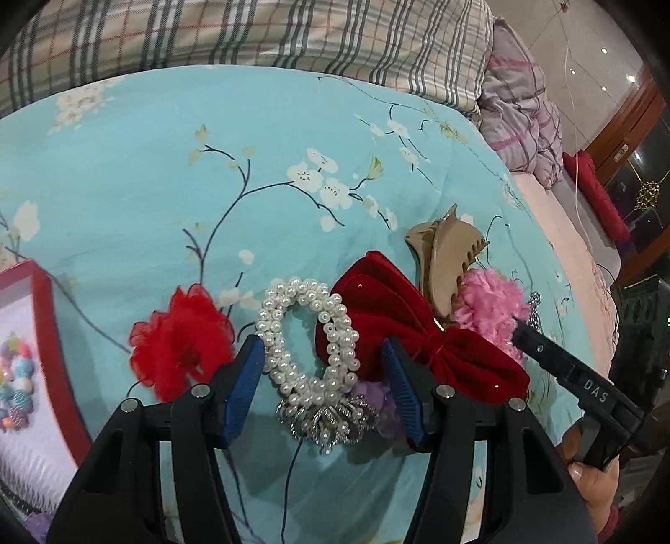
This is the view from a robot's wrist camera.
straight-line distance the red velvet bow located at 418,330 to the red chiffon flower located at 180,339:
11.5 centimetres.
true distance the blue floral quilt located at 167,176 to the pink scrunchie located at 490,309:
22.0 centimetres.
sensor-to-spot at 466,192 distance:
23.7 centimetres.
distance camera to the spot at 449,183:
22.9 centimetres.
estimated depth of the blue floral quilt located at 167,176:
13.2 centimetres.
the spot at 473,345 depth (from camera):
11.5 centimetres.
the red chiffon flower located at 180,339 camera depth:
9.7 centimetres.
